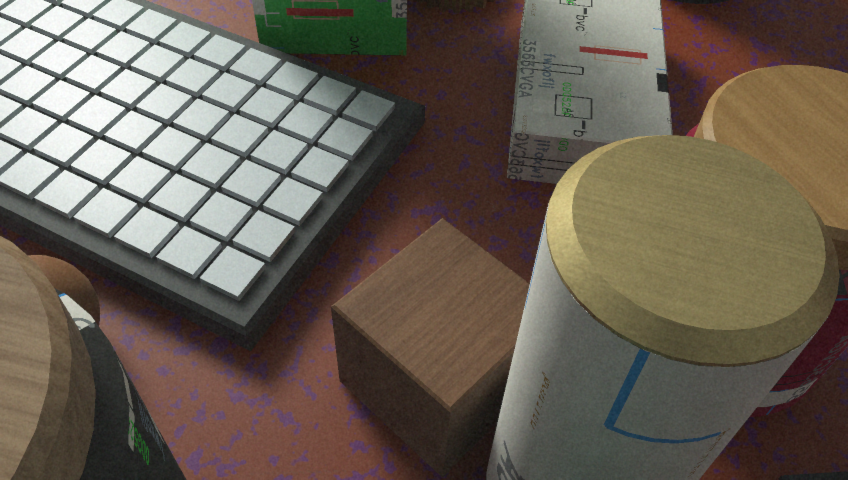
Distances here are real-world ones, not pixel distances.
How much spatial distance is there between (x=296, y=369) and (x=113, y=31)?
18.8 centimetres

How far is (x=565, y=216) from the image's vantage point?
14.4 centimetres

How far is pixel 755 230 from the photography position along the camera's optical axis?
5.60 inches

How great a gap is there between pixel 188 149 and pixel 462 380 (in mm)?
158

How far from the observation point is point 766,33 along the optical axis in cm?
39.5

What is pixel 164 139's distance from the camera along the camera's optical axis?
0.315 metres

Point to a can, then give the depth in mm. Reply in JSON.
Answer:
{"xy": [659, 311], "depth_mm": 131}

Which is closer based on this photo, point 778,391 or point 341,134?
point 778,391

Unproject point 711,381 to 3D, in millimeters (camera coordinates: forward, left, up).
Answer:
(134, -49, -24)

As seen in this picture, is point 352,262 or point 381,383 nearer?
point 381,383

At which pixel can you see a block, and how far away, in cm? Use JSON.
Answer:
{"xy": [432, 342], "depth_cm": 22.5}

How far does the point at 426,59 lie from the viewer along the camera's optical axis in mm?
376

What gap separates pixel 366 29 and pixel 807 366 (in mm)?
233

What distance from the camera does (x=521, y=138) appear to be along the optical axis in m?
0.310

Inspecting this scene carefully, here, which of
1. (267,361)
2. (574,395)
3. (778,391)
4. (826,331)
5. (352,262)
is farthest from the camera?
(352,262)

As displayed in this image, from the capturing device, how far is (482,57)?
378 mm

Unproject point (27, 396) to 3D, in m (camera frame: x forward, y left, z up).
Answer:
(0.103, 0.052, -0.020)

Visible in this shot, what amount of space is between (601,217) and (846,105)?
117mm

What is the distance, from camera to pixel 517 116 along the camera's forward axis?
313 mm
